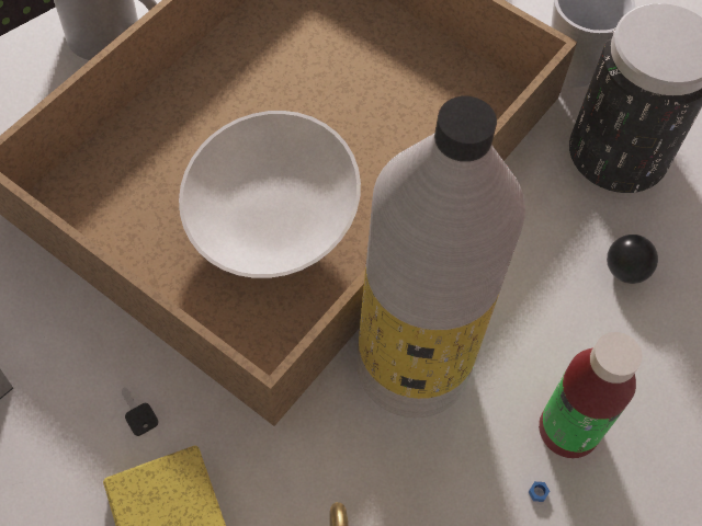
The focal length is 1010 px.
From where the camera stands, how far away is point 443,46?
93.5cm

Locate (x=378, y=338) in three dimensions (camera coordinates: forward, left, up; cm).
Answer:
(67.1, -1.9, -5.0)

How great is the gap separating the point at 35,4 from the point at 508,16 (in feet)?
2.415

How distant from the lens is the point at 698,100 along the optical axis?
29.86 inches

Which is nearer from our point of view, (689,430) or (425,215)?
(425,215)

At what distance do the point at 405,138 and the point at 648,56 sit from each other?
0.731 ft

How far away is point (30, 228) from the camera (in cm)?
80.2

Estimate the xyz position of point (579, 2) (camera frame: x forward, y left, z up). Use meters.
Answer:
(0.898, -0.204, 0.232)

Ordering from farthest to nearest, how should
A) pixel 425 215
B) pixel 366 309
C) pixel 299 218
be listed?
pixel 299 218, pixel 366 309, pixel 425 215

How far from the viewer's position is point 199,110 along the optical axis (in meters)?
0.890

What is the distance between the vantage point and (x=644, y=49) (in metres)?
0.753

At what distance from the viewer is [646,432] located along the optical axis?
76.0cm

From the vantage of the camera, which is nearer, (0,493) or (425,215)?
(425,215)

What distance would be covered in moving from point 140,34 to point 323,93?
0.548 feet

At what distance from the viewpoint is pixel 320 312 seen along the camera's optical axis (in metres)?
0.796

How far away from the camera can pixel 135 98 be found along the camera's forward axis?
2.932 ft

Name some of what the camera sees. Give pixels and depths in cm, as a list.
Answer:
- ball (632, 259): 79.1 cm
- jar (644, 96): 75.4 cm
- key (138, 415): 74.9 cm
- bottle (591, 396): 65.8 cm

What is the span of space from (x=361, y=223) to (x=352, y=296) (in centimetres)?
12.8
